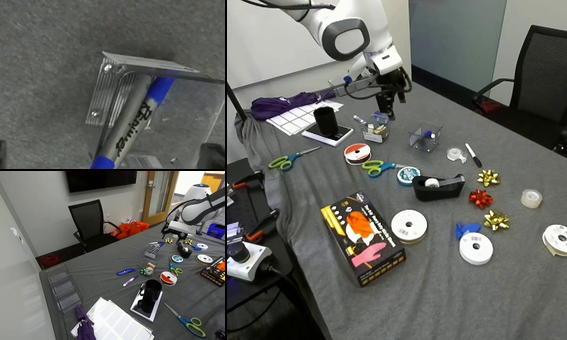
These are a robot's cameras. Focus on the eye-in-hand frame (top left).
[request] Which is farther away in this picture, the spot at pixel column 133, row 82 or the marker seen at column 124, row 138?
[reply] The spot at pixel column 133, row 82.
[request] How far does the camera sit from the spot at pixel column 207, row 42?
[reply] ~398 mm.
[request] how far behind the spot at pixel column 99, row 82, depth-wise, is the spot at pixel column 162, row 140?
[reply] ~58 mm.
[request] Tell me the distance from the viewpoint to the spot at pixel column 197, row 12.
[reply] ~380 mm.
